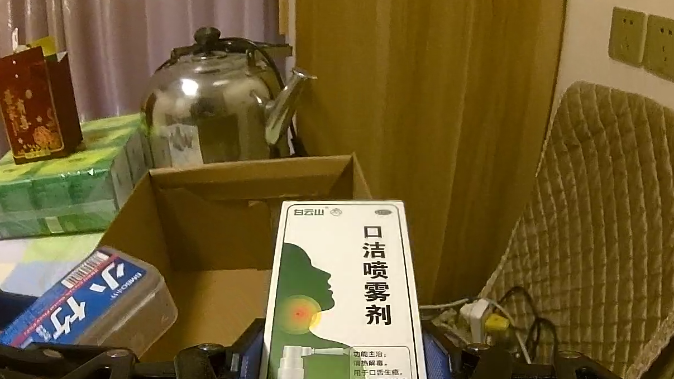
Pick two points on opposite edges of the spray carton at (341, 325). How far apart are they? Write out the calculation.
Real size ~ 4.7 cm
Edges: (266, 326), (420, 325)
Apparent size = sqrt((420 - 266)**2 + (326 - 325)**2) = 154 px
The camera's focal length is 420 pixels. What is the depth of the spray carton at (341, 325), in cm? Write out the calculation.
Depth = focal length * real size / apparent size = 420 * 4.7 / 154 = 12.8 cm
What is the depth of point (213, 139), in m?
0.530
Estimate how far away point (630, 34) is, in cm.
48.1
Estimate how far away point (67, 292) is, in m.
0.149
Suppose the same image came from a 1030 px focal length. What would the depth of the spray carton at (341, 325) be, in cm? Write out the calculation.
Depth = focal length * real size / apparent size = 1030 * 4.7 / 154 = 31.4 cm
